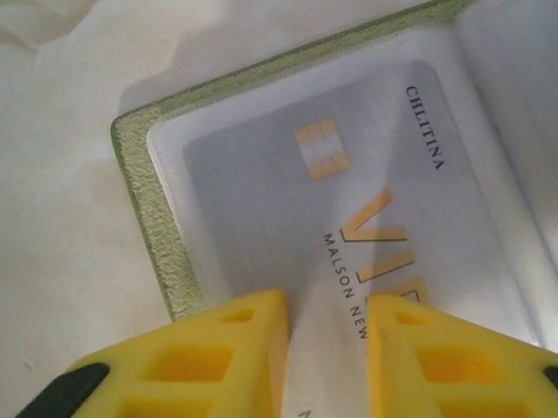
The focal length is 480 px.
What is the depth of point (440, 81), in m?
0.099
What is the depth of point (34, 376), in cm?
9.7
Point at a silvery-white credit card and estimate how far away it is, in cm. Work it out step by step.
Location: (320, 185)
Endpoints: (206, 296), (481, 195)
Span in the image = sqrt((481 - 206)^2 + (296 - 195)^2) = 293 px
Real span: about 5.9 cm
Distance from the camera = focal length * real span / span in the image = 480 * 5.9 / 293 = 9.7 cm
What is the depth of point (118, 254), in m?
0.100
